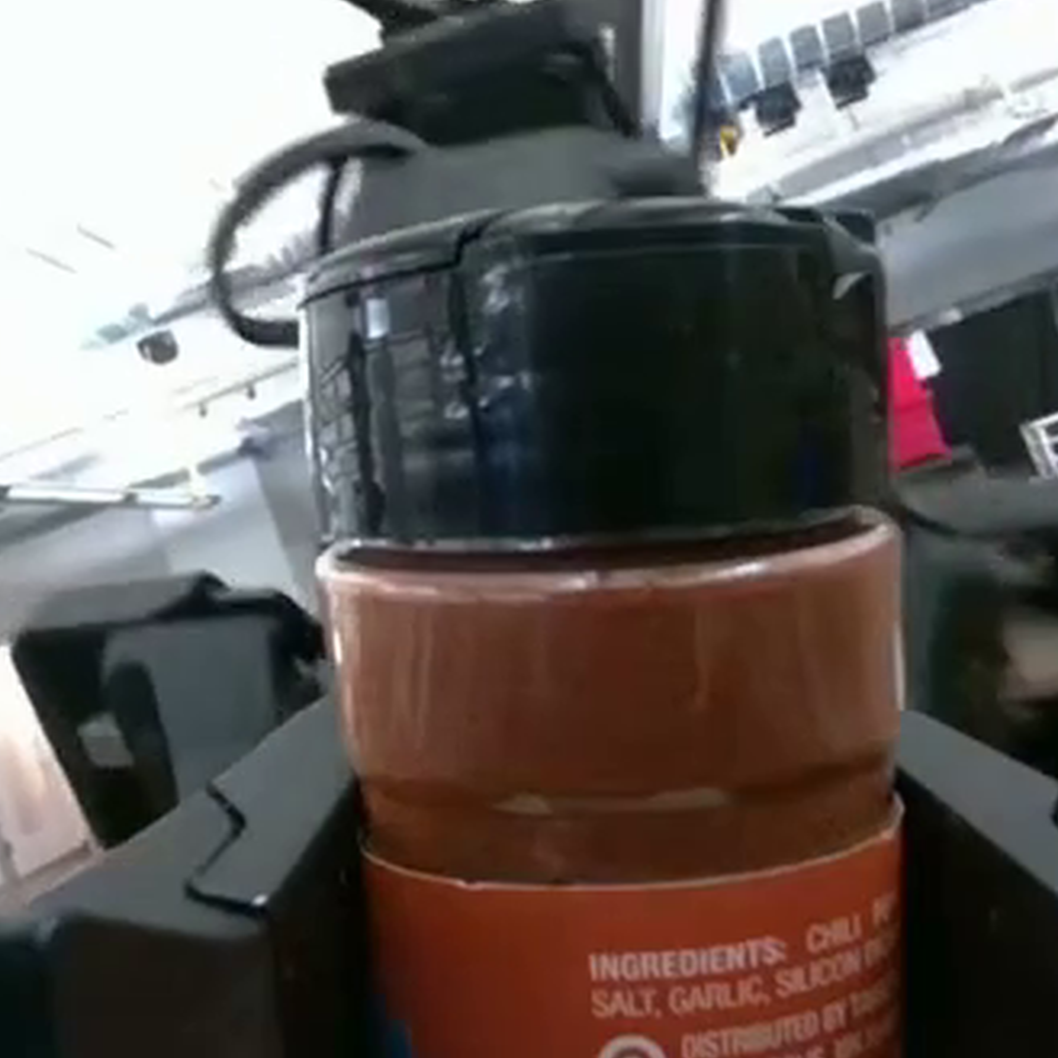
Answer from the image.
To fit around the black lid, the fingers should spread 2 centimeters.
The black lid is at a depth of 6 centimeters.
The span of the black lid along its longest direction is 4 centimeters.
